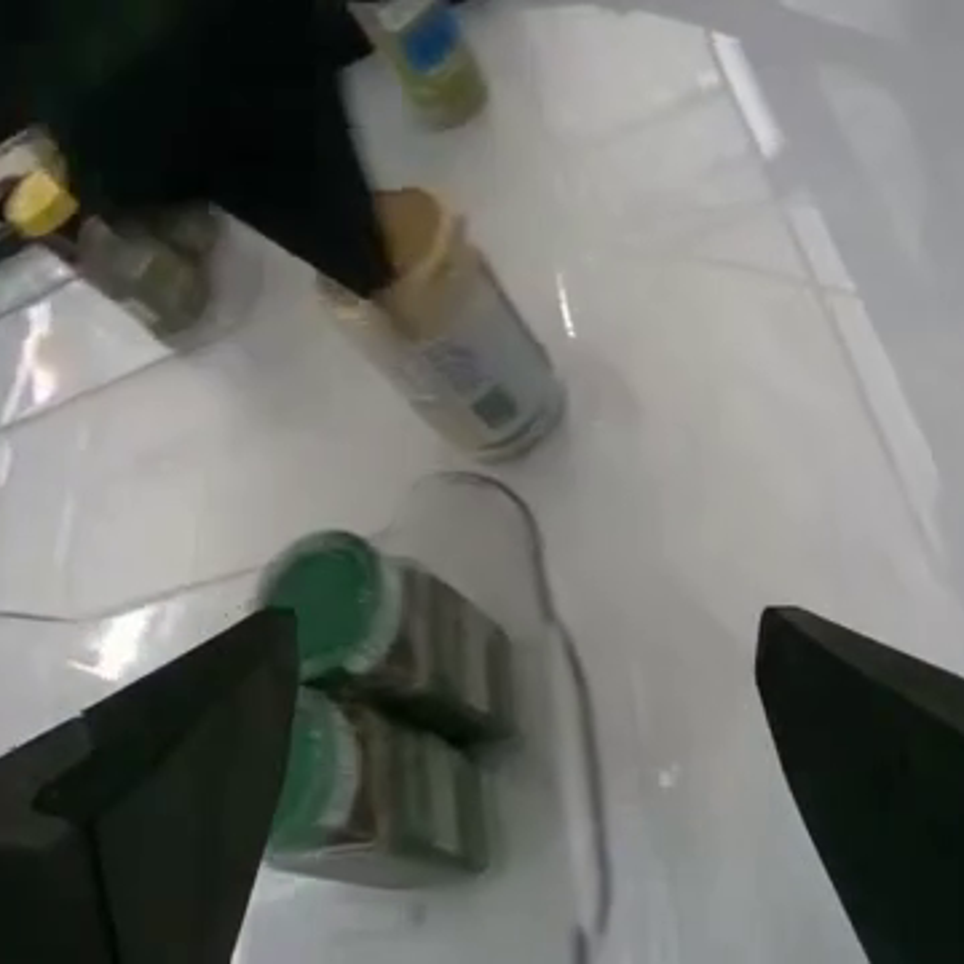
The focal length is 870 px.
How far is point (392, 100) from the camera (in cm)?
53.7
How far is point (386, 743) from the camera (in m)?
0.243
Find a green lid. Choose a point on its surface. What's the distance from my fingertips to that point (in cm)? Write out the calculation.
Where the fingertips would meet: at (532, 642), depth ≈ 11.0 cm
Green lid: at (322, 777), depth ≈ 22.0 cm
Ahead = object depth - fingertip depth = 22.0 - 11.0 = 11.0 cm
Right of the fingertips ≈ -4.3 cm
Down from the fingertips ≈ 5.4 cm
Distance = √(ahead² + right² + down²) = √(11.0² + (-4.3)² + 5.4²) = 13.0 cm
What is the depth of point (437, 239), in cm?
27.4
